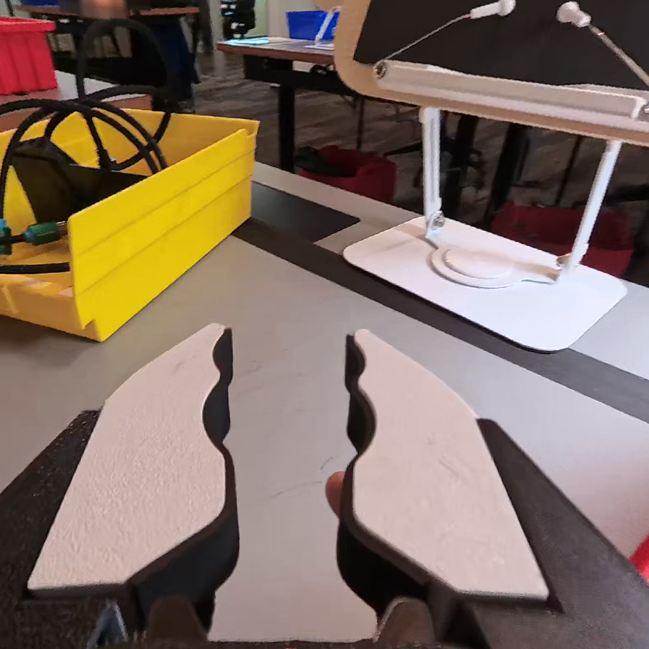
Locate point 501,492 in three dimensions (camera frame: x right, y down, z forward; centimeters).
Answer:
(3.0, 2.9, 7.8)

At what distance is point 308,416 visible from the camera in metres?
0.29

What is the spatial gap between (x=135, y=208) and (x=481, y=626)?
1.120 feet

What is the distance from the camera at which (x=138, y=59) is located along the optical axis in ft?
11.20

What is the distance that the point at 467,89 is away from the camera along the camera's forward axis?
343mm

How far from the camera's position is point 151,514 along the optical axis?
0.07 metres

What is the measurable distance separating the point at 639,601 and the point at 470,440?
0.03 meters

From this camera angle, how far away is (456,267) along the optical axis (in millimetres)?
442

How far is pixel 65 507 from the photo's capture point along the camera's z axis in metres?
0.07

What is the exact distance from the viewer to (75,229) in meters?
0.28

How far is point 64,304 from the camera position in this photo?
29.9cm

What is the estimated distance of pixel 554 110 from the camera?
315mm

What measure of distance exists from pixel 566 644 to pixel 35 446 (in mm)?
287

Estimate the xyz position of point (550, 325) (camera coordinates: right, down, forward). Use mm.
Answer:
(179, 4, 381)

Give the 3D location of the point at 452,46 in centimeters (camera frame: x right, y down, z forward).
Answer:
(9.1, -19.9, 36.1)
